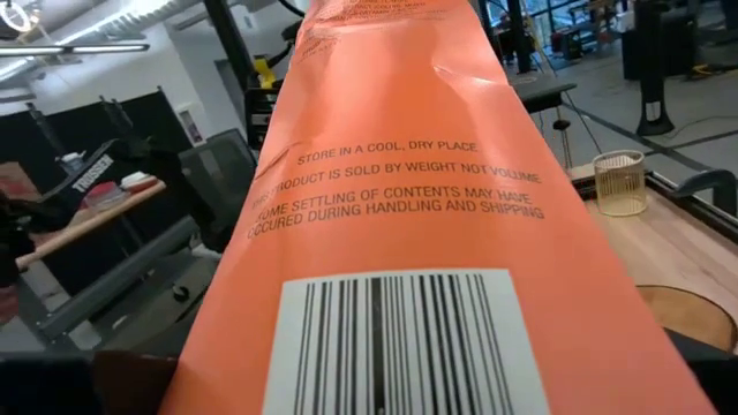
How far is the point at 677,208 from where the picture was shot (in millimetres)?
671

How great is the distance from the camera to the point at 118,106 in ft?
11.89

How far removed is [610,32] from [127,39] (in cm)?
598.6

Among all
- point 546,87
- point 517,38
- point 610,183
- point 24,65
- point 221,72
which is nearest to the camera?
point 610,183

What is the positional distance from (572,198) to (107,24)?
5.56m

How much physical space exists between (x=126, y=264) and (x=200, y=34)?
4025 mm

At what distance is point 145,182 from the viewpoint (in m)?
2.29

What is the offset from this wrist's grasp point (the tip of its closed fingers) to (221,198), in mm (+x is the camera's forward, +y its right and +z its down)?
(2055, -833, -79)

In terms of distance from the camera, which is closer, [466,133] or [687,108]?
[466,133]

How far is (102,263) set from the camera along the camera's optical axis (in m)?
2.38

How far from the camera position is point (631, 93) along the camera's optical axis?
384.6 cm

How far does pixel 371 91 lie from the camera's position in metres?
0.09

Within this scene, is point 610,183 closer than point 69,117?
Yes

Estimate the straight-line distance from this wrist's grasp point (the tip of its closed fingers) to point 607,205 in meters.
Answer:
0.77

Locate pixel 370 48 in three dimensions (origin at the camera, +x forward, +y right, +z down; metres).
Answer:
(0.105, 0.002, -0.045)

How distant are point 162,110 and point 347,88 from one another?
178.33 inches

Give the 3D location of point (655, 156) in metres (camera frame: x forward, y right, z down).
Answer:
(2.662, 2.094, -0.382)

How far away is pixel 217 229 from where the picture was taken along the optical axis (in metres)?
0.95

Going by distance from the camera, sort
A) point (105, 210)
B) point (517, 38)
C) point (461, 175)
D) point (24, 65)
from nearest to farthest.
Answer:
point (461, 175) → point (517, 38) → point (105, 210) → point (24, 65)

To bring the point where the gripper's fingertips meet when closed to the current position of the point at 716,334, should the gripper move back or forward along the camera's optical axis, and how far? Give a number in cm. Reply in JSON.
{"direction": "forward", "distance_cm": 17.9}

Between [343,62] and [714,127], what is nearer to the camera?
[343,62]

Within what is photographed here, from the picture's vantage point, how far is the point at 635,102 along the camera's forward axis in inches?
141.81

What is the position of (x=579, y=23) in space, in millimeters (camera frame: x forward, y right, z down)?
(4820, 2799, -2415)

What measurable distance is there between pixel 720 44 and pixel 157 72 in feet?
20.62

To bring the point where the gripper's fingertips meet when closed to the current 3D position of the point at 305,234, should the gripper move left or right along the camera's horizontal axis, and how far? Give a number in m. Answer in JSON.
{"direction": "left", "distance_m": 0.021}

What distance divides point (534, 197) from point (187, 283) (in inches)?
137.79

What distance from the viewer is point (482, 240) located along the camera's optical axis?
0.207 feet
